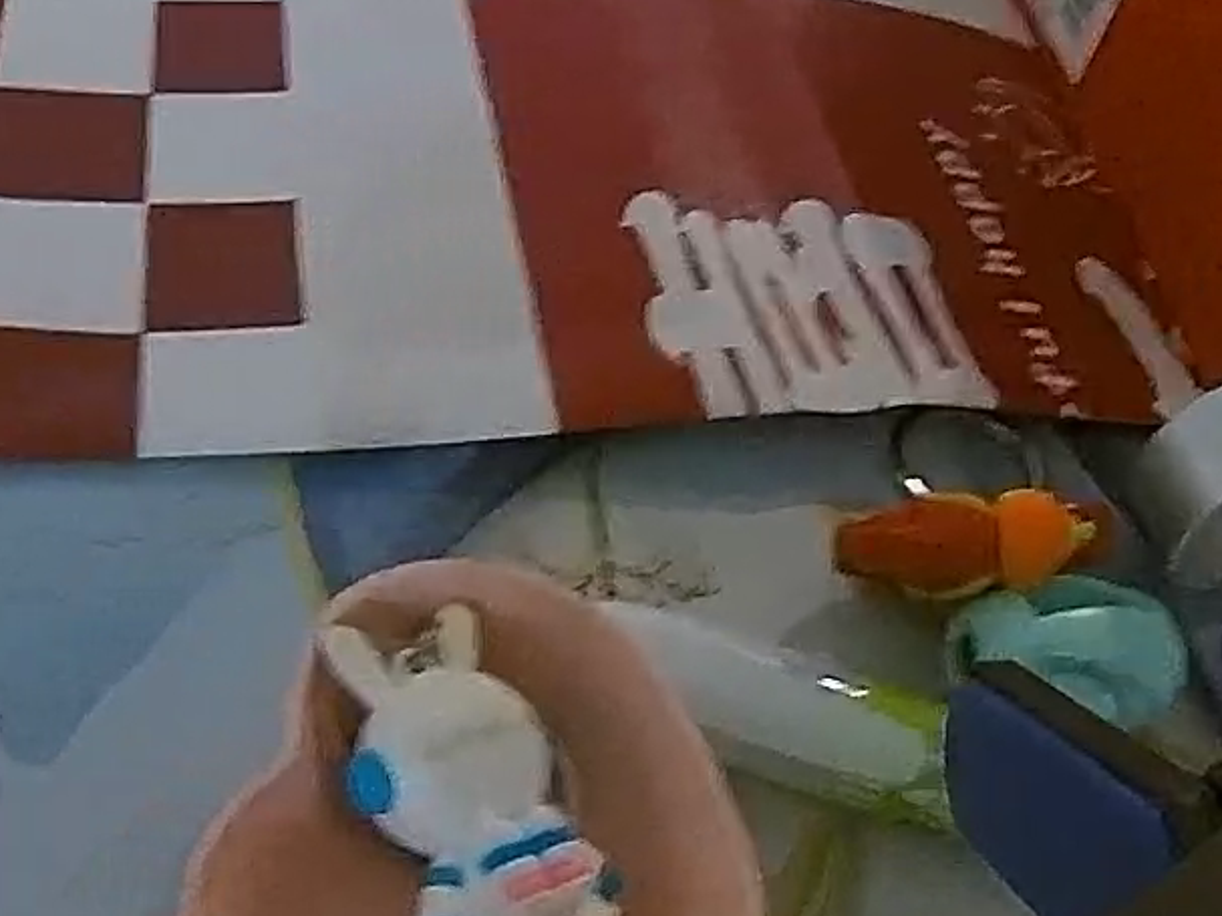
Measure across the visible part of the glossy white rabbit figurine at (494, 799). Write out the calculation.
Real size ≈ 2.2 cm
Opposite edges: (400, 845), (553, 772)
Size in the image = sqrt((553 - 400)^2 + (845 - 772)^2) = 170 px
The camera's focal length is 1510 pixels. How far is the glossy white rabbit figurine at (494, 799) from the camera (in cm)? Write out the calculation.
Distance = focal length * real size / size in the image = 1510 * 2.2 / 170 = 19.5 cm
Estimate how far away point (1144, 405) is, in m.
0.275
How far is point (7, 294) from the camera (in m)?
0.256
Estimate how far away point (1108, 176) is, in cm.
32.8
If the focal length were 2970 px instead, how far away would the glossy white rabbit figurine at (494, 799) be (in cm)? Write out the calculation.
Distance = focal length * real size / size in the image = 2970 * 2.2 / 170 = 38.4 cm
